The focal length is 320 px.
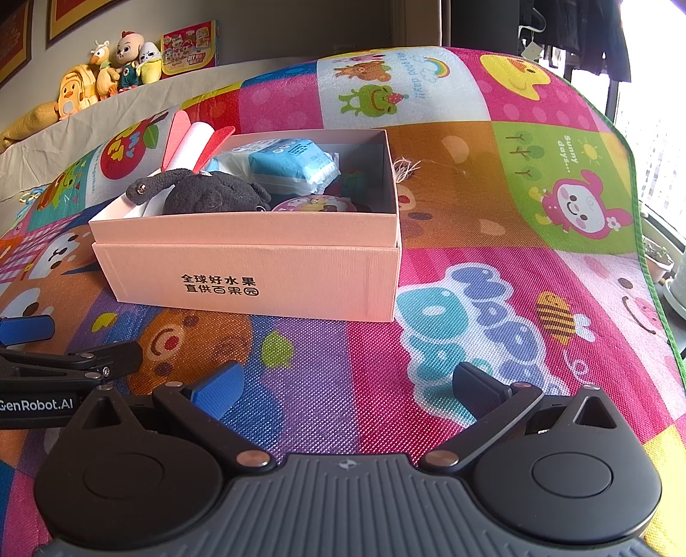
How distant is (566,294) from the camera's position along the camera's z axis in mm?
205

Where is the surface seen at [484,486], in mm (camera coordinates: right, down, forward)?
(23, 33, 43)

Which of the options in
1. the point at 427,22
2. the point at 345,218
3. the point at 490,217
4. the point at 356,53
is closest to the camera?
the point at 345,218

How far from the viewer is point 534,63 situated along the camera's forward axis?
13.63 inches

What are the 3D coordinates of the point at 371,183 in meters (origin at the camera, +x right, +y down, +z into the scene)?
(0.021, -0.096, 0.278)

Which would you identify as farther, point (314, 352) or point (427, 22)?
point (427, 22)

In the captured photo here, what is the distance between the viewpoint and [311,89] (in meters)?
0.33

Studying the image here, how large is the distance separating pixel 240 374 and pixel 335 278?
2.63 inches

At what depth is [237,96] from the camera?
33.2cm

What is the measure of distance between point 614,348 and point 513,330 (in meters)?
0.09

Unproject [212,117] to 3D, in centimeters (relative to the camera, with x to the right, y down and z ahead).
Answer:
(-17.0, -21.8, 33.7)

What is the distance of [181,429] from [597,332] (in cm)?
24.2

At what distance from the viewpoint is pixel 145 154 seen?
35.5cm

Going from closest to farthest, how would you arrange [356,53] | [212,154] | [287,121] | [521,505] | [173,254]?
[521,505] → [173,254] → [212,154] → [287,121] → [356,53]

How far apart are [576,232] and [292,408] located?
1.097 feet

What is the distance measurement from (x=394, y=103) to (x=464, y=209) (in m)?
0.15

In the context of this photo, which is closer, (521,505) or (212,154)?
(521,505)

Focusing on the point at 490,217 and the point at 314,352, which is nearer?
the point at 314,352

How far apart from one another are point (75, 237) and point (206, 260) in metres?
0.30

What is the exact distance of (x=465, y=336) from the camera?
0.576ft

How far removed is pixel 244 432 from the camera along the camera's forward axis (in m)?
0.13

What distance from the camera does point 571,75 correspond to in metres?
1.81

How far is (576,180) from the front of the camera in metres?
0.30
